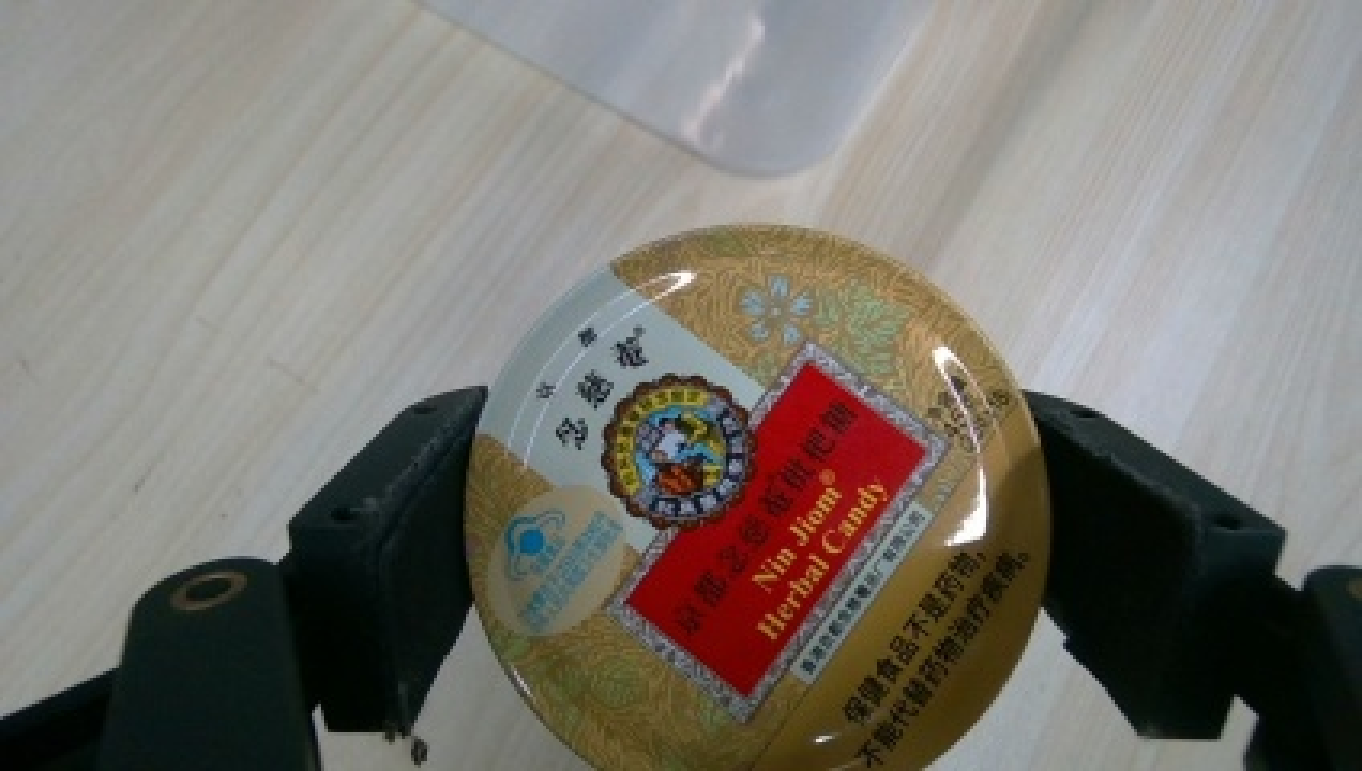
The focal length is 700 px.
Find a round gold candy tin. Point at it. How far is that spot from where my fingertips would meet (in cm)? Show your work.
Where the fingertips would meet: pixel (744, 425), depth ~ 11.2 cm
Round gold candy tin: pixel (759, 525), depth ~ 7.9 cm
Ahead = object depth - fingertip depth = 7.9 - 11.2 = -3.3 cm
Right of the fingertips ~ -0.1 cm
Down from the fingertips ~ 0.9 cm
Straight-line distance = sqrt(ahead**2 + right**2 + down**2) = sqrt((-3.3)**2 + (-0.1)**2 + 0.9**2) = 3.4 cm
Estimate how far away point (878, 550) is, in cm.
7.8
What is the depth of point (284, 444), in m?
0.20
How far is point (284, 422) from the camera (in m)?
0.20
